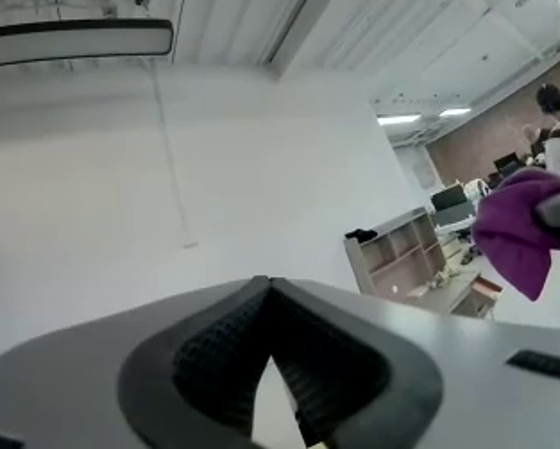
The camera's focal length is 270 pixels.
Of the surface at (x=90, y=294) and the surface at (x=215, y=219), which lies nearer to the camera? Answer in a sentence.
The surface at (x=90, y=294) is nearer the lens.
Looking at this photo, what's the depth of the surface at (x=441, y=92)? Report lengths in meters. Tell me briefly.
Estimated at 3.80 m.
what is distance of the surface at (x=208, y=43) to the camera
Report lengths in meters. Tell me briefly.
About 1.49 m from the camera.
